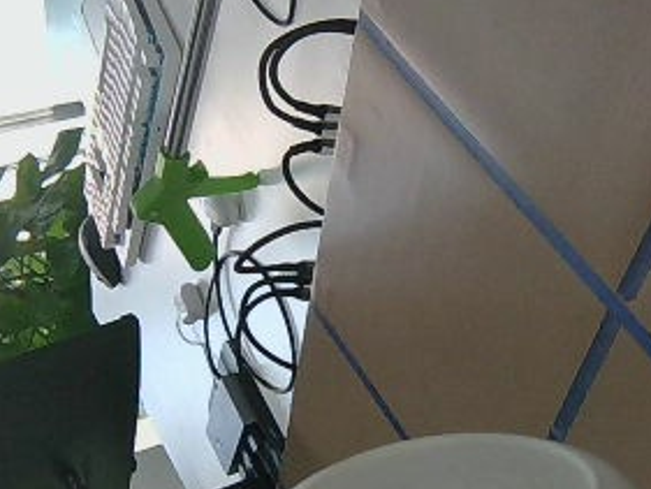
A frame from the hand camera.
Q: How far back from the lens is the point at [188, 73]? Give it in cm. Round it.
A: 87 cm
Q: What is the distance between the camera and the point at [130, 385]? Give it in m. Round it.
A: 1.04 m
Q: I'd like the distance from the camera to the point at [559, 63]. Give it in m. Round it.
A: 0.47 m
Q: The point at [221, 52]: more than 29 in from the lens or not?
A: yes
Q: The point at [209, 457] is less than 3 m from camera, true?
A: yes
